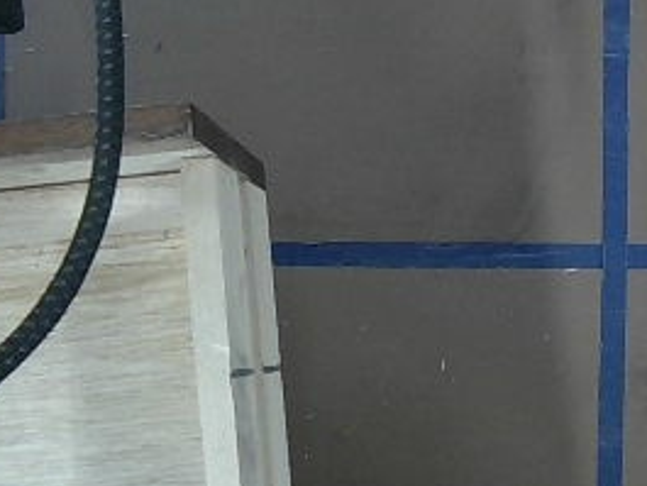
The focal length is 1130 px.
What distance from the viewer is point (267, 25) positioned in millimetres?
453

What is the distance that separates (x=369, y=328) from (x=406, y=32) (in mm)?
116

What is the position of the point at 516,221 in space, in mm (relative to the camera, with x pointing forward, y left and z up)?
(438, -75, 9)

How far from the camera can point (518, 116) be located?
437 mm

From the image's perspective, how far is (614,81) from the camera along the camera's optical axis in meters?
0.43

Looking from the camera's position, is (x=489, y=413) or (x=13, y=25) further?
(x=489, y=413)

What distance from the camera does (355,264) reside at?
44.9cm

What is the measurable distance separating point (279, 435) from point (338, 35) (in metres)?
0.18

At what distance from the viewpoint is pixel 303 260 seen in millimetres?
452

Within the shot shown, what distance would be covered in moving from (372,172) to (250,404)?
0.16m

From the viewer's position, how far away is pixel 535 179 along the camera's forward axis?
0.44m

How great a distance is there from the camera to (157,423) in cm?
34.2

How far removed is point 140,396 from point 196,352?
56 millimetres

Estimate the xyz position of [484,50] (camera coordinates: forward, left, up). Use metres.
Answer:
(0.439, -0.062, 0.074)

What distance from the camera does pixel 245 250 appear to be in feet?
1.05

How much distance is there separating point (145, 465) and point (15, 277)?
0.07 m

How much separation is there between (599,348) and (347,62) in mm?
148

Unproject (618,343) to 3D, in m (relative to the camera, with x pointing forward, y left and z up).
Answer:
(0.432, -0.115, -0.039)

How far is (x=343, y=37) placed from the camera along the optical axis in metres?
0.45
